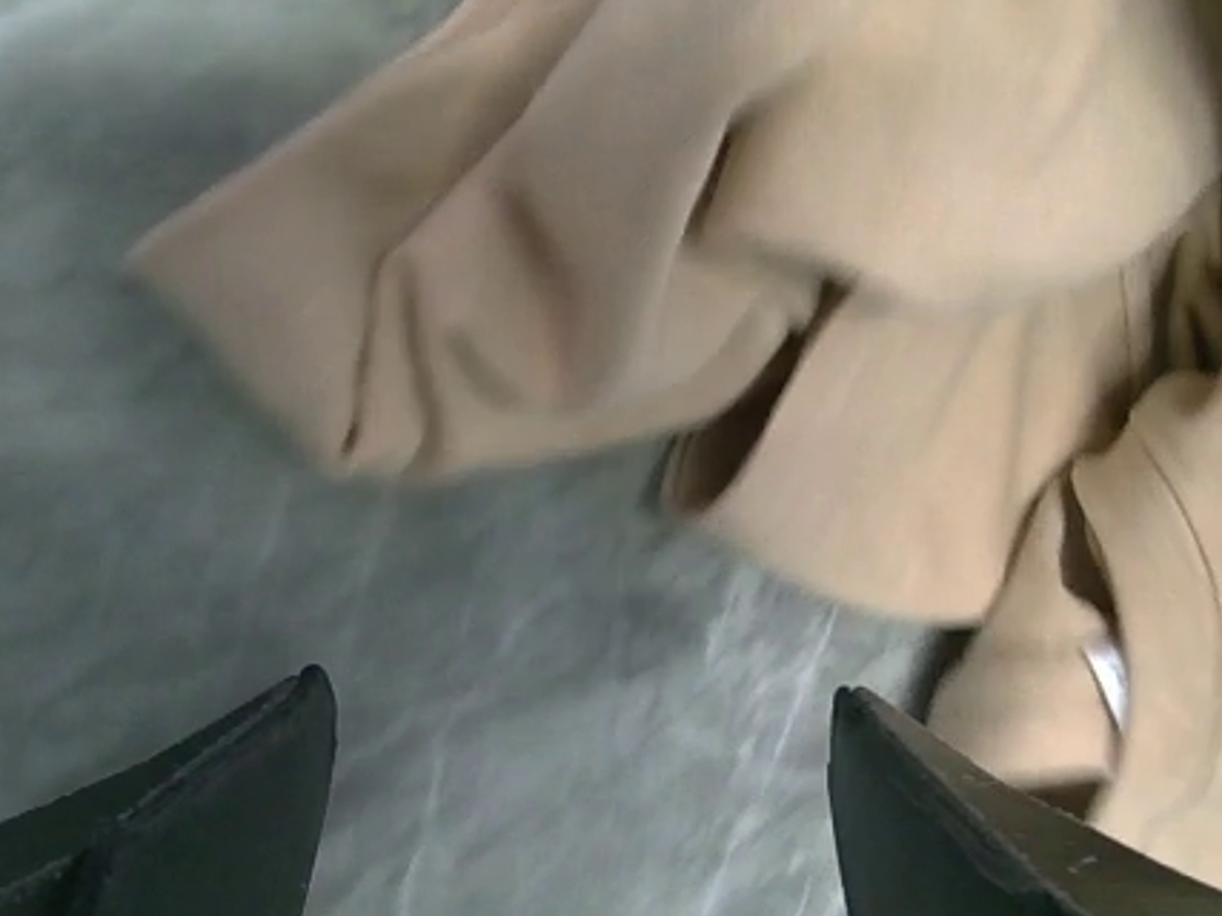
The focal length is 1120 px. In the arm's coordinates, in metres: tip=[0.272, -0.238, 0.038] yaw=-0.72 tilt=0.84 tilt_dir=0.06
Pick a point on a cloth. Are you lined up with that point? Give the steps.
Cloth: at (1048, 244)
Spot straight below the gripper: (472, 644)
Error right in the image ≈ 0.049 m
Error up in the image ≈ 0.059 m
Image right, in the arm's axes = (cos(yaw), sin(yaw)) = (cos(-0.72), sin(-0.72)) = (0.752, -0.659)
Image up, in the arm's axes = (-sin(yaw), cos(yaw)) = (0.659, 0.752)
Move = error right × image right + error up × image up = 0.049 × (0.752, -0.659) + 0.059 × (0.659, 0.752) = (0.076, 0.012) m
Goal = tip + move = (0.272, -0.238) + (0.076, 0.012) = (0.348, -0.226) m
Length of the move = √(0.076² + 0.012²) = 0.077 m
Lined up (within 0.02 m)? 0.077 ≥ 0.02, so no
